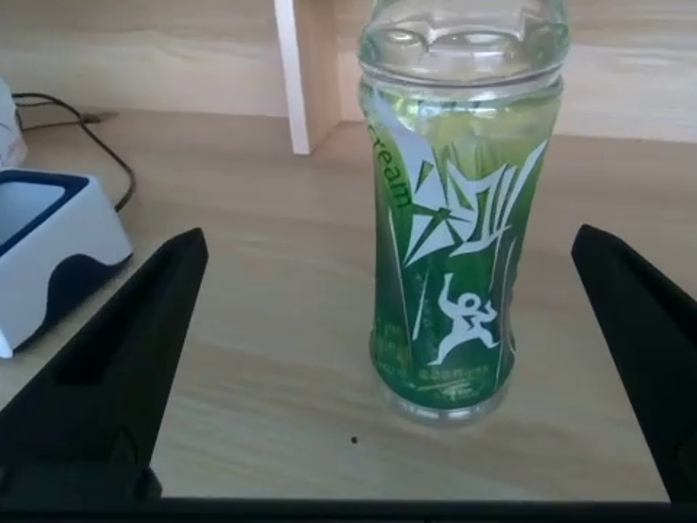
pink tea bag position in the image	Not visible.
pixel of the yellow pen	Yellow pen not visible.
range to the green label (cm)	14.8
